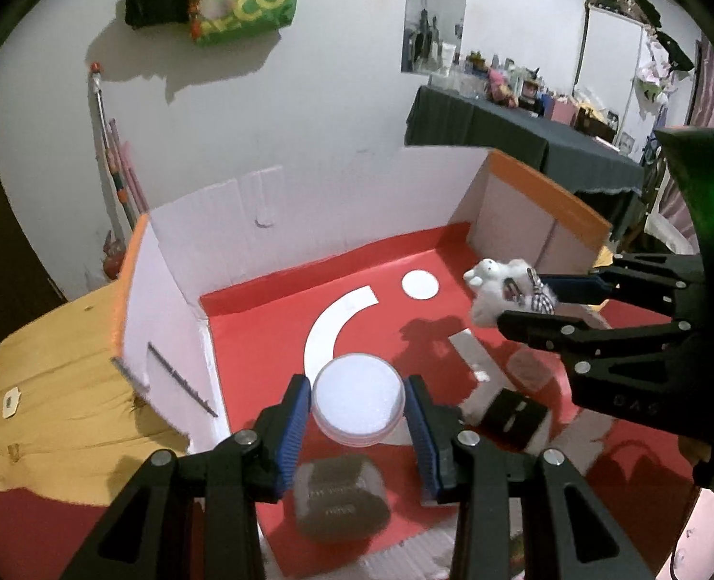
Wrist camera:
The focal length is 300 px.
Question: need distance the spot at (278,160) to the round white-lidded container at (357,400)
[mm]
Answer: 1127 mm

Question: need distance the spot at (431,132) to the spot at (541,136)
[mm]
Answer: 526 mm

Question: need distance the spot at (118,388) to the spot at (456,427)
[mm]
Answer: 250 mm

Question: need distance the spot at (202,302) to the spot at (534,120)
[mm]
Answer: 1210 mm

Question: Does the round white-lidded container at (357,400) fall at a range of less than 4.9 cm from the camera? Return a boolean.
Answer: false

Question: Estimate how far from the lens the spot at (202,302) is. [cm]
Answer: 20.1 cm

